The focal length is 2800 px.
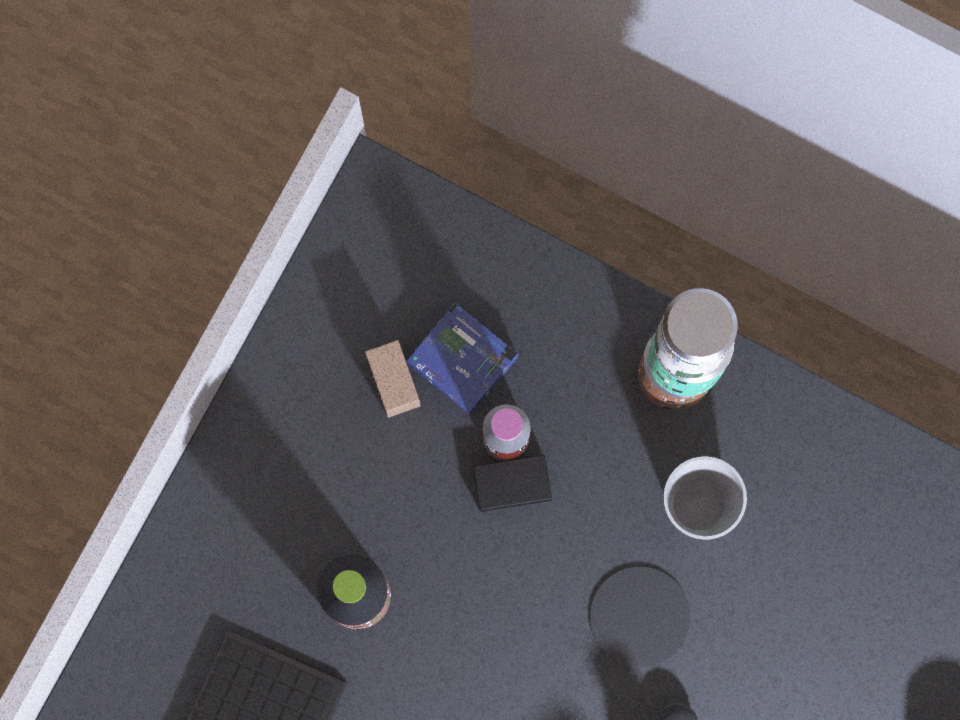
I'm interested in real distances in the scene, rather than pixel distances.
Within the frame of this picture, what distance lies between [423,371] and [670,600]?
0.334m

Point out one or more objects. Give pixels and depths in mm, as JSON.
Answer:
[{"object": "box", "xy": [512, 483], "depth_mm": 2772}, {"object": "coaster", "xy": [640, 616], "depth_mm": 2775}]

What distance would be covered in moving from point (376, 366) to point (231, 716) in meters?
0.372

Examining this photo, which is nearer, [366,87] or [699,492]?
[699,492]

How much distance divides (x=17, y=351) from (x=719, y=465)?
4.436 ft

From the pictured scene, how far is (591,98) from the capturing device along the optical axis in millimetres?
3347

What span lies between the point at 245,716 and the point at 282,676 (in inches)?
2.09

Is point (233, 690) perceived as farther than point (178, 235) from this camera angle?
No

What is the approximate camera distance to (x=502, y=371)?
2785 mm

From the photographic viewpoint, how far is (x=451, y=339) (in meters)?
2.790

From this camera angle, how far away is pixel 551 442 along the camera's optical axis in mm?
2803

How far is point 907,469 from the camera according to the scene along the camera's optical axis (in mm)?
2798

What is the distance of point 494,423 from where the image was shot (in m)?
2.681

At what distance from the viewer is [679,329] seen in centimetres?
247.2

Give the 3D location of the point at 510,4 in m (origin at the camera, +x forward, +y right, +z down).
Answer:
(3.123, 0.034, -0.396)

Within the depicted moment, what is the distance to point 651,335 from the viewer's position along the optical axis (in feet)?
9.242

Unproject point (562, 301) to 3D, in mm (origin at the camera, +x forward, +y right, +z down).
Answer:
(2822, 83, -59)
